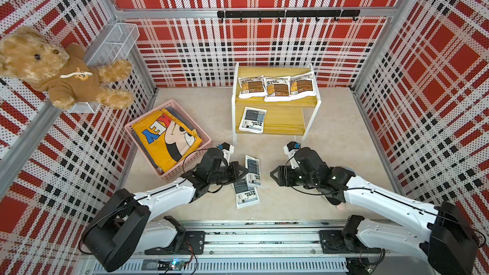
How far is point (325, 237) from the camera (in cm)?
75.3
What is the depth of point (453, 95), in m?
0.695
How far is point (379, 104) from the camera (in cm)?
108.1
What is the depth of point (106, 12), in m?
0.887
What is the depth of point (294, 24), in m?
0.991
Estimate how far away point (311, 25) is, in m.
0.995
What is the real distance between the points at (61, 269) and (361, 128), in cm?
126.9
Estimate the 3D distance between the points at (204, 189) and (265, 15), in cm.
71.6
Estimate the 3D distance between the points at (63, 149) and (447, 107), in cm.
124.6
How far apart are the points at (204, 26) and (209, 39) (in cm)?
7.2
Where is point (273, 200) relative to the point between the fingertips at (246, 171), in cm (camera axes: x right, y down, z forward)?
10.4, 10.8, -1.5
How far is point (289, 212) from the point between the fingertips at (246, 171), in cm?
22.1
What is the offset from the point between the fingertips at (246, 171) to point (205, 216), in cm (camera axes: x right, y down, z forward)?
-15.5, 16.1, -3.5
